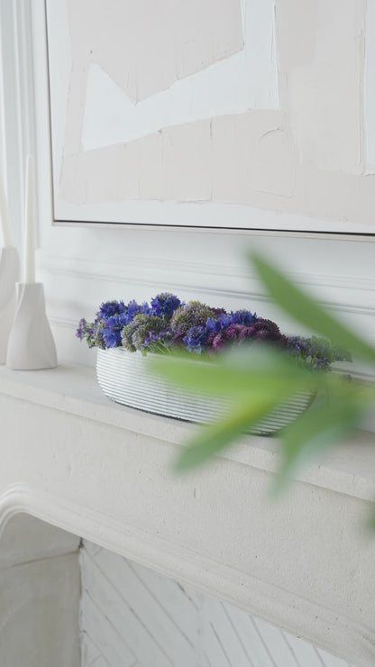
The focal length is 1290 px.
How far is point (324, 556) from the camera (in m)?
1.719
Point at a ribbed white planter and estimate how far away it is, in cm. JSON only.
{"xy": [174, 400], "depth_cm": 185.4}
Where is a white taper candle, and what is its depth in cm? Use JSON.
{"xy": [30, 223], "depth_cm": 223.9}
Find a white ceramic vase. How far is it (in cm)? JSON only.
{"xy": [31, 332], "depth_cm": 221.9}
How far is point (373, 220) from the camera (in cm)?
171.6
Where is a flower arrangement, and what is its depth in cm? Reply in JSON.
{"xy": [196, 330], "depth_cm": 179.9}
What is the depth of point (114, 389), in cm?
195.6
